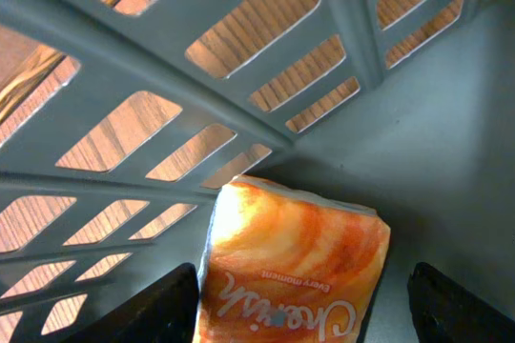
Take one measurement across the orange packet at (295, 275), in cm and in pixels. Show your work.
True size ≈ 5.1 cm
Endpoints: (204, 254), (371, 293)
Size in pixels = √((371 − 204)² + (293 − 254)²) = 171 px
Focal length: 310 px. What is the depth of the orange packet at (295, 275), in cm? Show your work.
Distance from the camera = focal length × true size / size in pixels = 310 × 5.1 / 171 = 9.2 cm
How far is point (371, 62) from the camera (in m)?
0.089
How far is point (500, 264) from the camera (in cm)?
10.3
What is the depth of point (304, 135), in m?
0.111
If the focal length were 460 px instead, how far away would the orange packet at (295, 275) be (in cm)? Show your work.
Distance from the camera = focal length × true size / size in pixels = 460 × 5.1 / 171 = 13.7 cm
